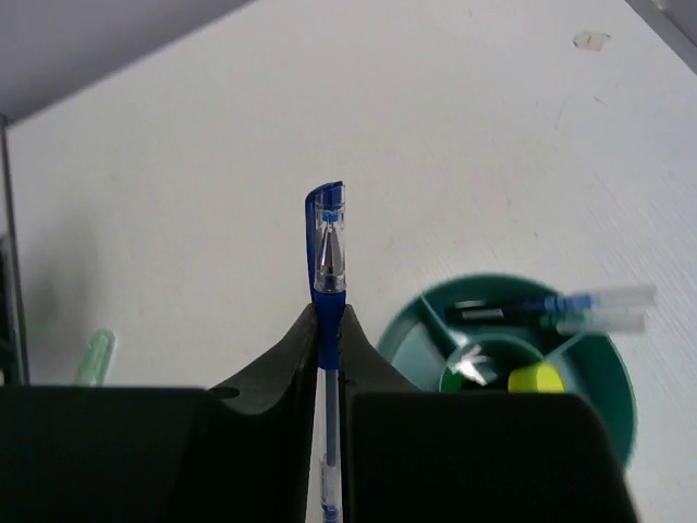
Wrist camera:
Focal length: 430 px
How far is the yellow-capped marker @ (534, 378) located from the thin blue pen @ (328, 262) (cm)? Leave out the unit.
13.6
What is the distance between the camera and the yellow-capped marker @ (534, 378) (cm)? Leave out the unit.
21.1
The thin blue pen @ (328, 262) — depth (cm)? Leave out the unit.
13.6
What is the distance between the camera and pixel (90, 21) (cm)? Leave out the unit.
51.3
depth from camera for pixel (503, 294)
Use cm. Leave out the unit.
27.8
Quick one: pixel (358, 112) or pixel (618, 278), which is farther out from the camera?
pixel (358, 112)
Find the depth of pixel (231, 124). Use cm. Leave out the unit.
47.6
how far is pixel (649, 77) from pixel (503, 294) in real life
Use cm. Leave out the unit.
28.2
